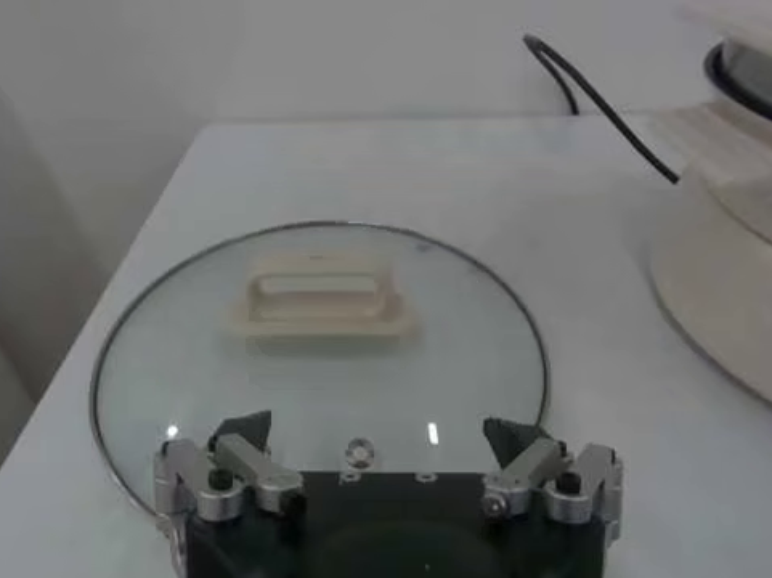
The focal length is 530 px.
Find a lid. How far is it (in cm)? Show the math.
Location: (403, 389)
Opposite edges: (94, 381), (536, 331)
Size in the image = √((536 - 94)² + (381 - 331)²) = 445 px
True size ≈ 27.1 cm
Distance from the camera = focal length · true size / size in the image = 530 · 27.1 / 445 = 32.3 cm
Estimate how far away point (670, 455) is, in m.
0.270
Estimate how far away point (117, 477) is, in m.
0.259
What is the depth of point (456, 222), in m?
0.440
